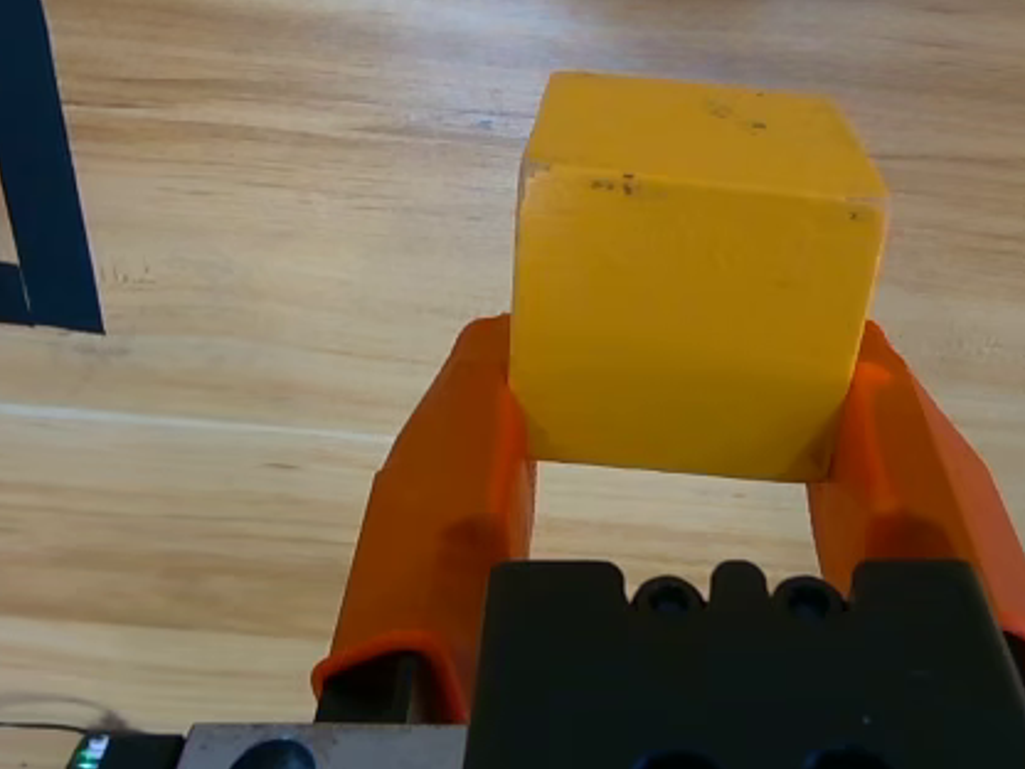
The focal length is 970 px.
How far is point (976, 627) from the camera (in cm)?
7.7
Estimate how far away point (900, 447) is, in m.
0.112
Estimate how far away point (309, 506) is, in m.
0.302
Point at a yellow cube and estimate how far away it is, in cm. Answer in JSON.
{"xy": [703, 225], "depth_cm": 11.2}
